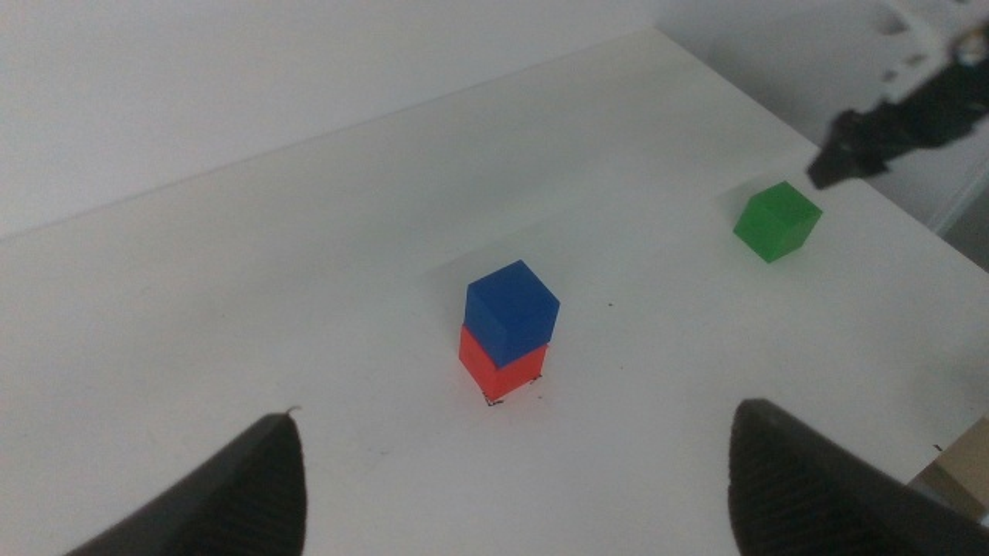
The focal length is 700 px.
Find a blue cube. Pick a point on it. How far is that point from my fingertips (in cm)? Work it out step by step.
Where the fingertips would meet: at (517, 460), depth ≈ 11.9 cm
Blue cube: at (513, 306), depth ≈ 50.1 cm
Ahead = object depth - fingertip depth = 50.1 - 11.9 = 38.2 cm
Right of the fingertips ≈ 1.0 cm
Down from the fingertips ≈ -1.1 cm
Straight-line distance = sqrt(ahead^2 + right^2 + down^2) = sqrt(38.2^2 + 1.0^2 + (-1.1)^2) = 38.2 cm
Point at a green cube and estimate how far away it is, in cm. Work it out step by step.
Location: (778, 221)
Edge pixels: (753, 248), (798, 194)
Apparent span = sqrt((798 - 753)^2 + (248 - 194)^2) = 70 px
Actual span ≈ 6.6 cm
Distance = focal length * actual span / apparent span = 700 * 6.6 / 70 = 66.0 cm
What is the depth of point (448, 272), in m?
0.663
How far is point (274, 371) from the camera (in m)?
0.574
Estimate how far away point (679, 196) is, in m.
0.744
